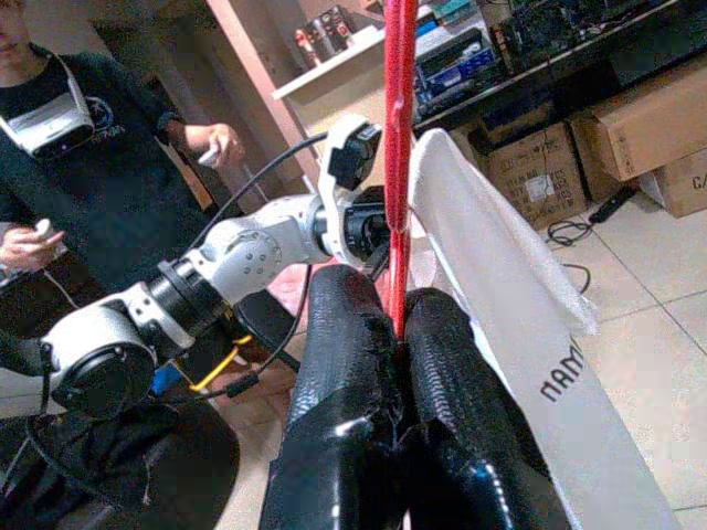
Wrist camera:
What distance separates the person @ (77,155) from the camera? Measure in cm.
92.5 centimetres
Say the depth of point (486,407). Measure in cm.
6.1 centimetres
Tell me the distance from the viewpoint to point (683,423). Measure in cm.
89.0 centimetres
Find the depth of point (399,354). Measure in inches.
3.0 inches
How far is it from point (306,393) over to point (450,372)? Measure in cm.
2.1 centimetres
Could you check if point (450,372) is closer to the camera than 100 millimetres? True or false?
true
